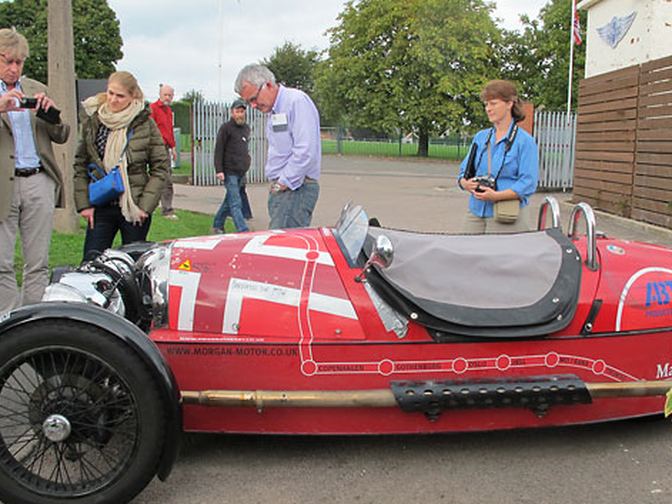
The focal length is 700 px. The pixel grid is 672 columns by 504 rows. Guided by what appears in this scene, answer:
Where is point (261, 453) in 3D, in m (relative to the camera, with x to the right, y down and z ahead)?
(-0.35, 0.96, 3.35)

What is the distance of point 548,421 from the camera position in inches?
126

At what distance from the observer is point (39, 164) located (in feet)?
14.8

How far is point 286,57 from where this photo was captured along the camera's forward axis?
227 feet

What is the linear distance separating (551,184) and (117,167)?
1478 centimetres

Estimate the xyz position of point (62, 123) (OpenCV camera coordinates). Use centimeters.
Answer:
(-178, -83, 456)

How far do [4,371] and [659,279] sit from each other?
9.62 feet

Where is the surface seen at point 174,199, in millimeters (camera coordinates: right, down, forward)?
(-3148, -1033, 13687)

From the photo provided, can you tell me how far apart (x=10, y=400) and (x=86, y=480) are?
45cm

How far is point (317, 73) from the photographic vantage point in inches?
1706

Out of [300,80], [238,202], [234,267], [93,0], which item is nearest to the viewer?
[234,267]

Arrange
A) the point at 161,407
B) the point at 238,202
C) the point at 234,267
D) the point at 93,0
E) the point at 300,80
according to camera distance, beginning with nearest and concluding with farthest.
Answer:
the point at 161,407 < the point at 234,267 < the point at 238,202 < the point at 93,0 < the point at 300,80

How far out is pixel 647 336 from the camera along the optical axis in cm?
325

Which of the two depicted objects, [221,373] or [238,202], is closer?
[221,373]

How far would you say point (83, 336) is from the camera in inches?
106

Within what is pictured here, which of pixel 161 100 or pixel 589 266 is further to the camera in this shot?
pixel 161 100

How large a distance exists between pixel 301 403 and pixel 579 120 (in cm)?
1218

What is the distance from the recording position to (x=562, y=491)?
2969 millimetres

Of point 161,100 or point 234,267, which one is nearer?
point 234,267

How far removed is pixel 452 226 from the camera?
10970 mm

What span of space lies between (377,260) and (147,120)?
2502mm

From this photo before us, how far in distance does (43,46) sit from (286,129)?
5020 cm

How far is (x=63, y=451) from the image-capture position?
9.38 feet
